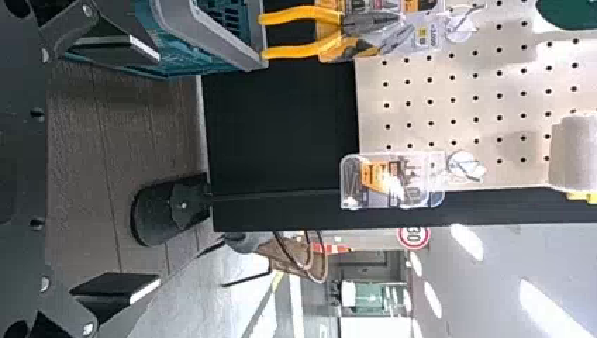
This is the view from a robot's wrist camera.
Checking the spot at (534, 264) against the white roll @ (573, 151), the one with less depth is the white roll @ (573, 151).
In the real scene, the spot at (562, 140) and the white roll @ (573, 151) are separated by 0.7 inches, point to point.
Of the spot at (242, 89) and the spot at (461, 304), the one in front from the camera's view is the spot at (242, 89).
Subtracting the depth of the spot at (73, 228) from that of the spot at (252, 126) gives 8.7 inches.
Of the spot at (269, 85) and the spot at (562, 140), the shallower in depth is the spot at (562, 140).
